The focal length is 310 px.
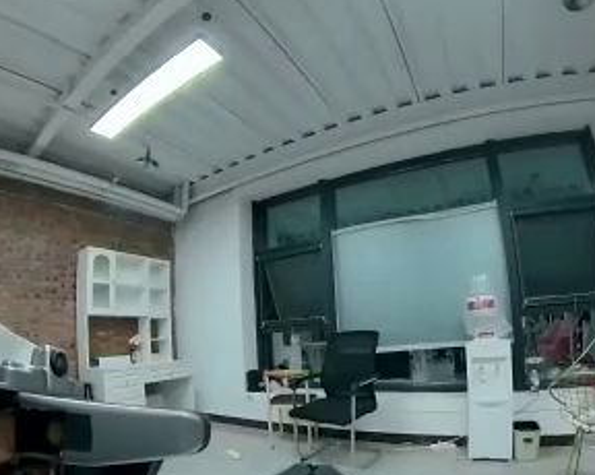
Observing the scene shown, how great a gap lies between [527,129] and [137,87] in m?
3.020

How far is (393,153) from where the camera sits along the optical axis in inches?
116.79

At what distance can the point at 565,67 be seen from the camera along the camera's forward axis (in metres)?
1.970

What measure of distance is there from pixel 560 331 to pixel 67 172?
453.7cm

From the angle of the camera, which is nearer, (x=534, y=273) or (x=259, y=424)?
(x=534, y=273)

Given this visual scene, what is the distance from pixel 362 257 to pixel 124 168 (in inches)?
108.18

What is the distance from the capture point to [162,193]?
4.007 m

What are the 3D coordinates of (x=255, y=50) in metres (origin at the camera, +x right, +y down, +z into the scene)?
(-0.299, -1.314, 2.127)

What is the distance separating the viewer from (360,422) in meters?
2.311

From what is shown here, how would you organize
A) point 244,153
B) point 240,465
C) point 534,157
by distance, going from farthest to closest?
1. point 244,153
2. point 534,157
3. point 240,465

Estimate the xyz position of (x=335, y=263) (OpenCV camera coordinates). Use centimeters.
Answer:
(38.7, 25.6, 316.9)

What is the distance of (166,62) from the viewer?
1.714 m

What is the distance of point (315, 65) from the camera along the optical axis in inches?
89.88

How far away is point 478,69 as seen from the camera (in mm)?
2205

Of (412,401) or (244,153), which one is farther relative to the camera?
(244,153)

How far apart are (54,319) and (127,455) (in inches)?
131.89

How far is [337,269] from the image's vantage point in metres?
3.138

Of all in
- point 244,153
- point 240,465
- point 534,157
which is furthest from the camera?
point 244,153

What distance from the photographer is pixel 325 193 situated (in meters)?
3.384

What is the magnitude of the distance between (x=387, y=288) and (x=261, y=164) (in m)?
1.845

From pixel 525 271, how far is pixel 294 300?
2269mm

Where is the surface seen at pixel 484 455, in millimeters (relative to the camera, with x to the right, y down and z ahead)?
(1267, 1406, 1540)

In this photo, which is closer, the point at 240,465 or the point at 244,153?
the point at 240,465
